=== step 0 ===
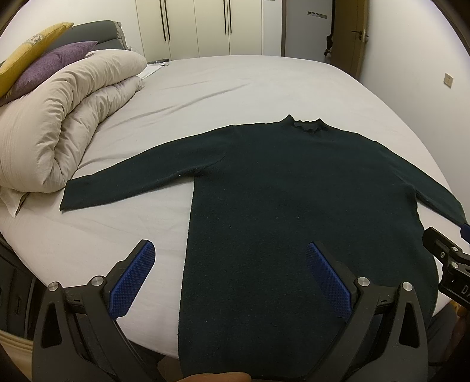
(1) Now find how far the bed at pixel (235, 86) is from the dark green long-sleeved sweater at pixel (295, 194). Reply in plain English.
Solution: 56 cm or so.
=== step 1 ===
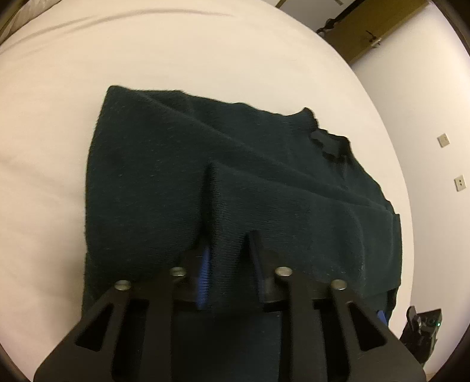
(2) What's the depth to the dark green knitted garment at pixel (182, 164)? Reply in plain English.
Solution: It's about 11 cm away.
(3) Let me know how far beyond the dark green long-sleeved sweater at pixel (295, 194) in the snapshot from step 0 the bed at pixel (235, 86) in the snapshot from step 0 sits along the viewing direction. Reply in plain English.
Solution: Around 35 cm deeper.
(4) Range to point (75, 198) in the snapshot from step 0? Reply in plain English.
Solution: Close to 32 cm.
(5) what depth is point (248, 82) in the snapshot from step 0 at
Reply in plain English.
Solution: Approximately 70 cm.
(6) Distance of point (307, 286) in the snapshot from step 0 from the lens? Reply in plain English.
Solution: It's roughly 21 cm from the lens.
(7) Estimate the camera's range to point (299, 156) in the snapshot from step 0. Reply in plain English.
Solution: About 37 cm.
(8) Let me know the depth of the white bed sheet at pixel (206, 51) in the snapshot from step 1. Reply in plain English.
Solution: About 17 cm.
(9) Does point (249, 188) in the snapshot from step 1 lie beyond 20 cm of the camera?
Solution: No.
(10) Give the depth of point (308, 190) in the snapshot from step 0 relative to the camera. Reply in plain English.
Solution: 32 cm, roughly.
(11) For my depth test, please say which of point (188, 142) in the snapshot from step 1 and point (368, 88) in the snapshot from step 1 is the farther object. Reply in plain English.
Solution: Point (368, 88) in the snapshot from step 1 is further away.
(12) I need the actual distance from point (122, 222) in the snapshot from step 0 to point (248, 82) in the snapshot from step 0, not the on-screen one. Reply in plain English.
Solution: 72 cm
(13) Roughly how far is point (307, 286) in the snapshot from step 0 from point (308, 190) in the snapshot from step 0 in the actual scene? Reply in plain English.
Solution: My estimate is 17 cm.
